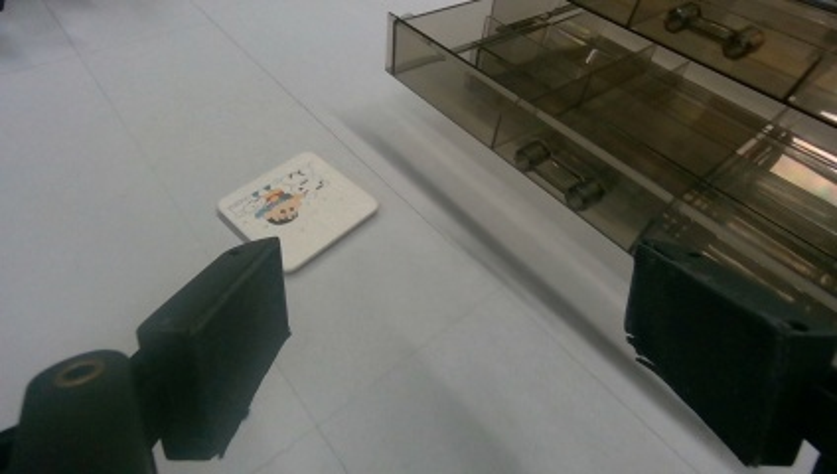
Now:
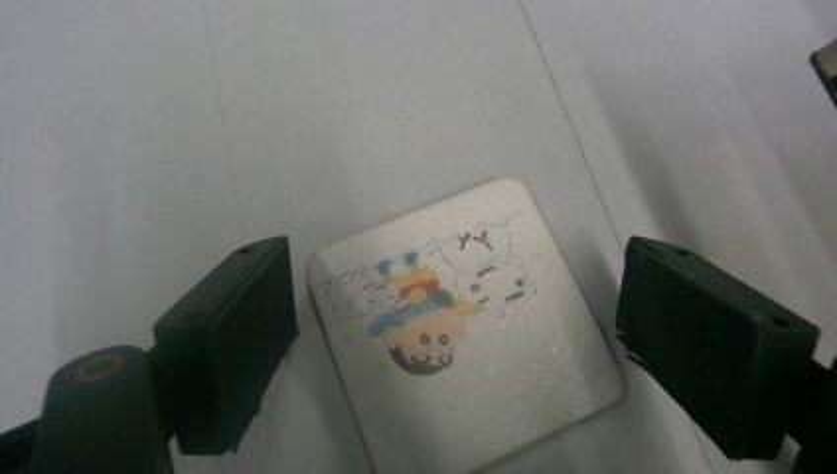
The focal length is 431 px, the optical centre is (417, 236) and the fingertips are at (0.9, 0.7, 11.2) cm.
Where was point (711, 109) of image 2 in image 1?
[392, 113]
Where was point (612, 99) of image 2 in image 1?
[347, 119]
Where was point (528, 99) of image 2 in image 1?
[306, 127]
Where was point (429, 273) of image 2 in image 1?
[278, 190]
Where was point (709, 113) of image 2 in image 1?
[392, 114]
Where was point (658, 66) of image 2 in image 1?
[364, 105]
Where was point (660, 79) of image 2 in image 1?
[366, 109]
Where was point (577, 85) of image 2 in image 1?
[329, 118]
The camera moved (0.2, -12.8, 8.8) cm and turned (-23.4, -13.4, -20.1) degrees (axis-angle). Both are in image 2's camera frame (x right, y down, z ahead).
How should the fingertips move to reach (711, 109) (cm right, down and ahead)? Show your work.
Same point in image 1: (392, 113)
Lens distortion: small
Without the rotation = (392, 113) rotated by (23.4, 13.4, 20.1) degrees = (593, -103)
Disparity in y = -103 - 109 = -212 px
Pixels from centre = -103 - 236 = -339 px
Depth = (focal length * move down - pixels from centre * move ahead) / disparity = (431 * (-12.8) - (-339) * 8.8) / (-212) = (-5516.8 - (-2983.2)) / (-212) = -2533.6 / (-212) = 12.0 cm
Right of the camera = (x - centre x) * depth / focal length = (711 - 417) * 12.0 / 431 = 8.2 cm
Down from the camera = (y - centre y) * depth / focal length = (109 - 236) * 12.0 / 431 = -3.5 cm
From the fingertips = (right, down, depth) - fingertips = (8.2, -3.5, 12.0) - (0.9, 0.7, 11.2) = (7.3, -4.2, 0.8) cm
Would closing now pinch that exact spot? no
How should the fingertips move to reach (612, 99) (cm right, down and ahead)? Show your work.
Same point in image 1: (347, 119)
Lens distortion: small
Without the rotation = (347, 119) rotated by (23.4, 13.4, 20.1) degrees = (535, -108)
Disparity in y = -108 - 99 = -207 px
Pixels from centre = -108 - 236 = -344 px
Depth = (focal length * move down - pixels from centre * move ahead) / disparity = (431 * (-12.8) - (-344) * 8.8) / (-207) = (-5516.8 - (-3027.2)) / (-207) = -2489.6 / (-207) = 12.0 cm
Right of the camera = (x - centre x) * depth / focal length = (612 - 417) * 12.0 / 431 = 5.4 cm
Down from the camera = (y - centre y) * depth / focal length = (99 - 236) * 12.0 / 431 = -3.8 cm
From the fingertips = (right, down, depth) - fingertips = (5.4, -3.8, 12.0) - (0.9, 0.7, 11.2) = (4.5, -4.5, 0.8) cm
Would closing now pinch that exact spot? no
